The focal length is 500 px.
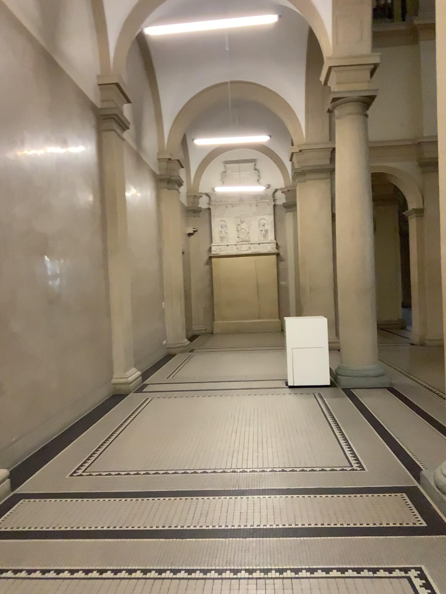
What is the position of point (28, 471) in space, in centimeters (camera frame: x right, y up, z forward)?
(-163, -147, 413)

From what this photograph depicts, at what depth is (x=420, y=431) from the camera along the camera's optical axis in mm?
4621

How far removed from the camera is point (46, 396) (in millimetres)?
4887

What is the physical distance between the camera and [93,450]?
4.58 metres

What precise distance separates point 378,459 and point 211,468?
1365 mm

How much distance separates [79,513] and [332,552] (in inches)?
67.1

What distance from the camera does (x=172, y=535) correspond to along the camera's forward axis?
2.99 meters

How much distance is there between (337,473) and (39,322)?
3103mm

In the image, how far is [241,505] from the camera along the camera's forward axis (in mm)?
3346

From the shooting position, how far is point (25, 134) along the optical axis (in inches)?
188

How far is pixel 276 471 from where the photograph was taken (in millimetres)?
3932

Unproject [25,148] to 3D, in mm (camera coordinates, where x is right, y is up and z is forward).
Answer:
(-1913, 1417, 4781)

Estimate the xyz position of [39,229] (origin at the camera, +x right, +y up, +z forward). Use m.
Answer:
(-1.84, 0.65, 4.95)

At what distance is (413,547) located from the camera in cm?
275

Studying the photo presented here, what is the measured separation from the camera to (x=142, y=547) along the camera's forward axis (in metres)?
2.87
